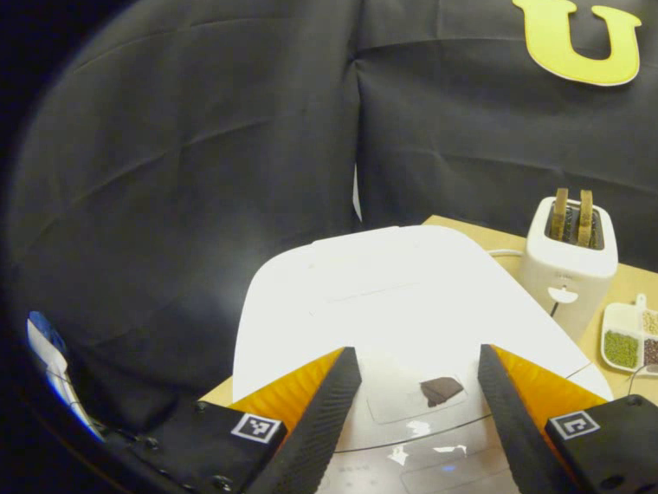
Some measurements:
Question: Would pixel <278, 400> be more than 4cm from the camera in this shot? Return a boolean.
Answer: True

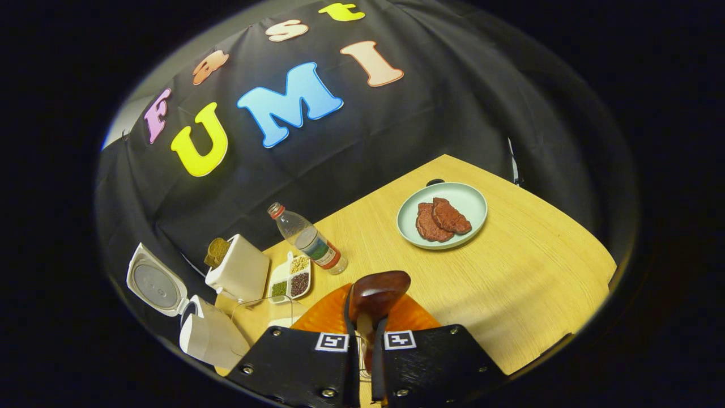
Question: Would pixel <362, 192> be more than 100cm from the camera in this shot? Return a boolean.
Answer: False

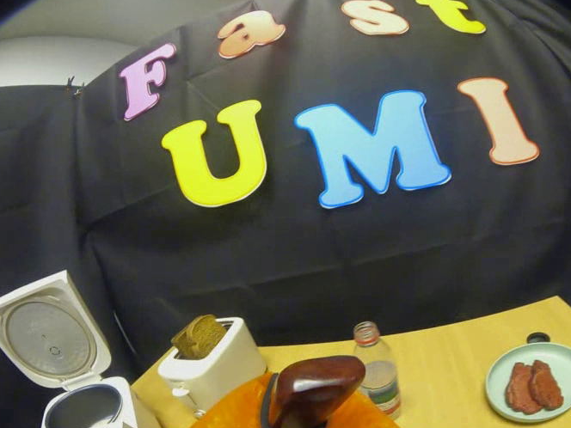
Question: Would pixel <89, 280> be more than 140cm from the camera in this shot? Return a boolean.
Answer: False

